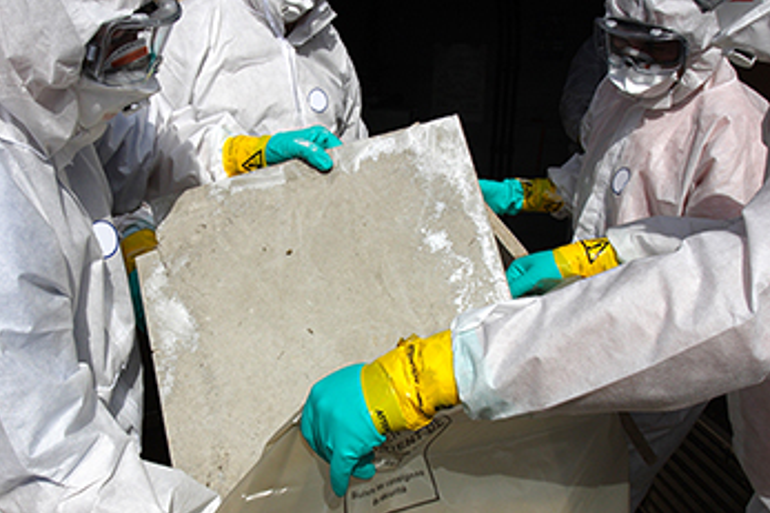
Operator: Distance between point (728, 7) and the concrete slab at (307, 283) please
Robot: 56.4cm
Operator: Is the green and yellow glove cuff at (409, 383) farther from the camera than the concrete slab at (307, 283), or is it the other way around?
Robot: the concrete slab
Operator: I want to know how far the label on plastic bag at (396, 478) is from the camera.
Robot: 90.1cm
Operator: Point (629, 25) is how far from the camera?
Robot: 142.7cm
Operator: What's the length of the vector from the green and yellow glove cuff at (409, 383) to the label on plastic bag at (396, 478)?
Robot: 11.7cm
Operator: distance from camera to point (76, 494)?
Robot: 85.0cm
